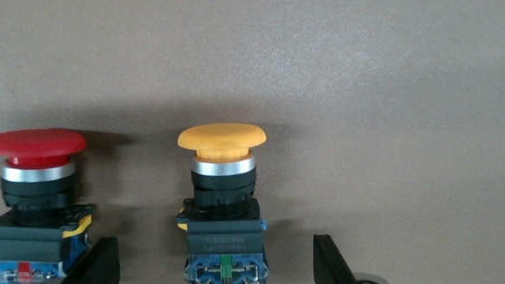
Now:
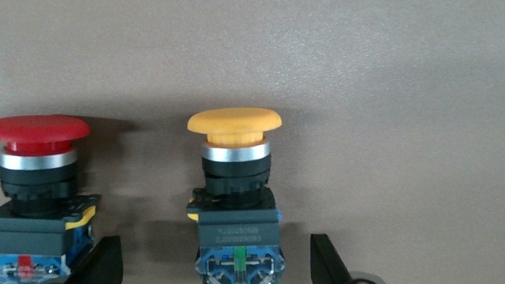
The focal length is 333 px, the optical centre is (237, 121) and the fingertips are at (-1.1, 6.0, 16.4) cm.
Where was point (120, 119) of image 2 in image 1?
[116, 133]
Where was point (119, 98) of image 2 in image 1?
[115, 112]
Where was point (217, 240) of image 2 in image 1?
[205, 248]
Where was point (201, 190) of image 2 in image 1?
[191, 201]
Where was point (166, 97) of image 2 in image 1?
[159, 112]
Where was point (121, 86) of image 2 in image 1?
[116, 101]
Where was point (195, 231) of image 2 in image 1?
[185, 239]
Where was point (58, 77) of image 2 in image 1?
[57, 92]
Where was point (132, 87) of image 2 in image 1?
[127, 102]
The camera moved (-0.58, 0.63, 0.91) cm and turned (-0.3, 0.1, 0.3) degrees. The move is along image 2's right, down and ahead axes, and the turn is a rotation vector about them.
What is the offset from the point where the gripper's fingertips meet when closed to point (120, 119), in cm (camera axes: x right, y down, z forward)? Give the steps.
Same point in image 1: (116, 133)
Lens distortion: small
With the camera's turn undone = (116, 133) rotated by (0.3, -0.1, -0.3) degrees = (115, 132)
Disparity in y = 132 − 119 = 13 px
Pixels from centre = 132 − 121 = 11 px
Depth = (focal length × move down − pixels from centre × move ahead) ÷ disparity = (333 × 0.63 − 11 × 0.91) ÷ 13 = (209.79 − 10.01) ÷ 13 = 199.78 ÷ 13 = 15.4 cm
Right of the camera = (x − centre x) × depth ÷ focal length = (120 − 237) × 15.4 ÷ 333 = -5.4 cm
Down from the camera = (y − centre y) × depth ÷ focal length = (119 − 121) × 15.4 ÷ 333 = -0.1 cm
From the fingertips = (right, down, depth) − fingertips = (-5.4, -0.1, 15.4) − (-1.1, 6.0, 16.4) = (-4.3, -6.1, -1.0) cm
If I closed now, would that point be between the fingertips? no
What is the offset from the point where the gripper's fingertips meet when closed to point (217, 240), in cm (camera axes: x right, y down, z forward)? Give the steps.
Same point in image 1: (205, 248)
Lens distortion: small
With the camera's turn undone = (205, 248) rotated by (0.3, -0.1, -0.3) degrees = (205, 246)
Disparity in x = 205 − 217 = -12 px
Pixels from centre = 205 − 237 = -32 px
Depth = (focal length × move right − pixels from centre × move ahead) ÷ disparity = (333 × (-0.58) − (-32) × 0.91) ÷ (-12) = (-193.14 − (-29.12)) ÷ (-12) = -164.02 ÷ (-12) = 13.7 cm
Right of the camera = (x − centre x) × depth ÷ focal length = (217 − 237) × 13.7 ÷ 333 = -0.8 cm
Down from the camera = (y − centre y) × depth ÷ focal length = (240 − 121) × 13.7 ÷ 333 = 4.9 cm
From the fingertips = (right, down, depth) − fingertips = (-0.8, 4.9, 13.7) − (-1.1, 6.0, 16.4) = (0.3, -1.1, -2.7) cm
If I closed now, would that point be between the fingertips? maybe
